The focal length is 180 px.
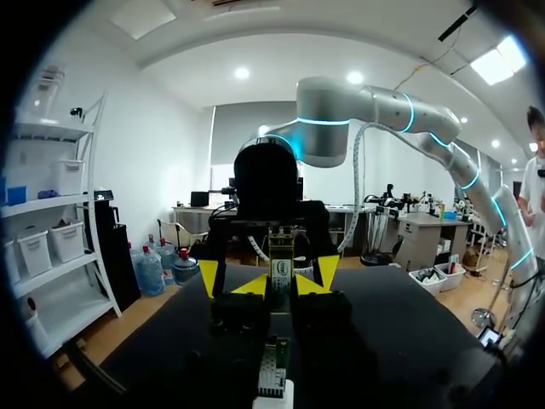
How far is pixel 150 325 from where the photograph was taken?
0.23m

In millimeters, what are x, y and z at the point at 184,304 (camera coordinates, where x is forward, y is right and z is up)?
(331, -226, -226)

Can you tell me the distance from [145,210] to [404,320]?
2.51 metres

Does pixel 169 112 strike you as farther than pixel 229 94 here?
No

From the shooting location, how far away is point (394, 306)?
322 millimetres

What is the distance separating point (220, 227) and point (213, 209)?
2348 millimetres

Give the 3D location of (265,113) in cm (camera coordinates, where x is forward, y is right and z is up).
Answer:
(277.8, -26.7, 162.8)

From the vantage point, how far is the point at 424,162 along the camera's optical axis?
2.45 meters

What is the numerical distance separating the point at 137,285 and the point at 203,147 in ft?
8.43

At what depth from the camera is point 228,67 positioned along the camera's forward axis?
5.508 feet

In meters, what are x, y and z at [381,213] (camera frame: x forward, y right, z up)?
(2.070, 1.317, -0.068)

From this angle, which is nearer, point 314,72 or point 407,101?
point 407,101

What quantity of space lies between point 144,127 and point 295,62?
6.654 ft

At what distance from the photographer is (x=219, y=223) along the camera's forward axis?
0.19 m

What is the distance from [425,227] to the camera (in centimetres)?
139.5

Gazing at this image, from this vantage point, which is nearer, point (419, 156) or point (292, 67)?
point (292, 67)

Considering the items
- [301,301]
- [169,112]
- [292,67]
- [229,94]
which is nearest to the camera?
[301,301]

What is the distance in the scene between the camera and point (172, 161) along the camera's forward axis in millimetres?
2298

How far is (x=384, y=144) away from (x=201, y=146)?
10.791 ft

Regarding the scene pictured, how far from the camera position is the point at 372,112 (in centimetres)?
27.0

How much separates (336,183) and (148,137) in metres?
2.86

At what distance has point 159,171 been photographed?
2.04 m

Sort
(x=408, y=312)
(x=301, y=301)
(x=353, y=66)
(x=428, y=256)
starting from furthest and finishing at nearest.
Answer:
1. (x=353, y=66)
2. (x=428, y=256)
3. (x=408, y=312)
4. (x=301, y=301)
